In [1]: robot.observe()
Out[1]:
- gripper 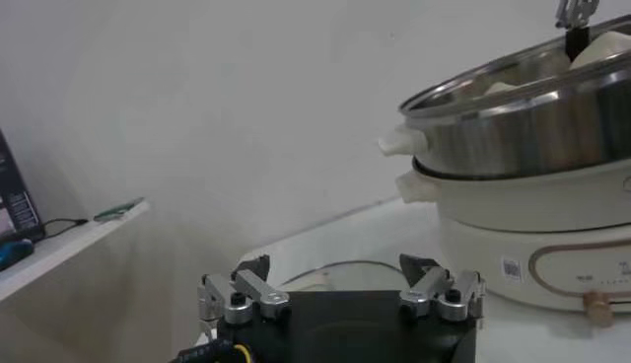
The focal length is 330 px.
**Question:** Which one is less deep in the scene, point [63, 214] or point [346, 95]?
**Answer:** point [346, 95]

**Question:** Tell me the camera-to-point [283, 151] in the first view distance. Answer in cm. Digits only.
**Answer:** 72.3

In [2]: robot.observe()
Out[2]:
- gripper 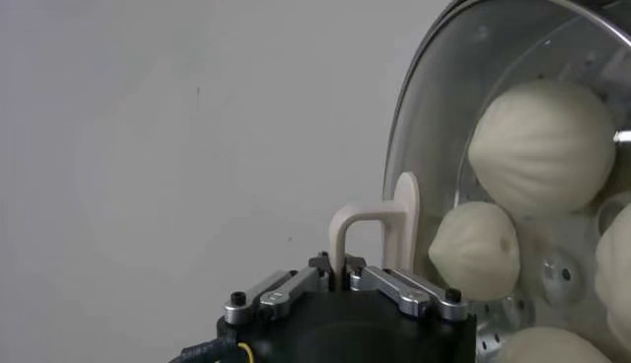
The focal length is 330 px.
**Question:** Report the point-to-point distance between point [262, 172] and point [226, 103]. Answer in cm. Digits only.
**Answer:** 11.4

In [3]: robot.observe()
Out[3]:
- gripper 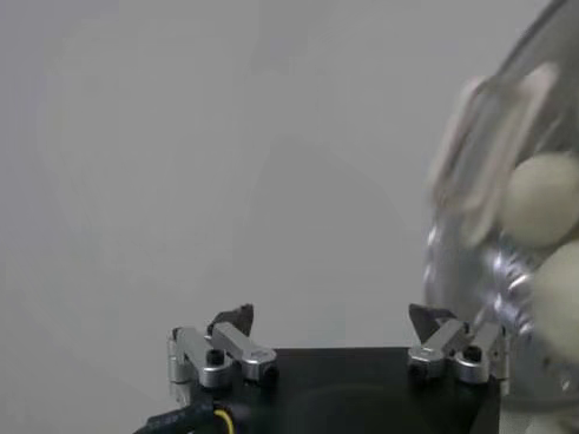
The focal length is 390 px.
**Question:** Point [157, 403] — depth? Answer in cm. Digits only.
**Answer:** 58.7

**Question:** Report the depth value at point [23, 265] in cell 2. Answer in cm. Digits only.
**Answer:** 49.4

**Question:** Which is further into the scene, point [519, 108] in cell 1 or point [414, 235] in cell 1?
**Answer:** point [414, 235] in cell 1

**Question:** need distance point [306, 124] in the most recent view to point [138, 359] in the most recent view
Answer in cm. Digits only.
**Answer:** 42.9

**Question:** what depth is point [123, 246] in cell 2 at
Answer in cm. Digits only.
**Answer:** 50.0

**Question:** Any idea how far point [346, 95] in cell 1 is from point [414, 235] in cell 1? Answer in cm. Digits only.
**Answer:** 32.1

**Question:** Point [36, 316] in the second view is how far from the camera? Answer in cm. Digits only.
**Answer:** 50.3

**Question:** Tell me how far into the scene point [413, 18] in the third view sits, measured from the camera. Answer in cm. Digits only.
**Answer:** 54.7

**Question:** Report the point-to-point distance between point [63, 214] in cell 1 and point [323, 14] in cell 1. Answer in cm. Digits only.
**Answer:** 76.7

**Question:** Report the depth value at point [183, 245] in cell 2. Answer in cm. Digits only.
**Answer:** 50.5

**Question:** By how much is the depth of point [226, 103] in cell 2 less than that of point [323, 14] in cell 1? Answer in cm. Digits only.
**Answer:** 15.5

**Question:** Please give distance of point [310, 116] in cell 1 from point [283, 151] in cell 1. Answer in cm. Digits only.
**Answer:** 9.7

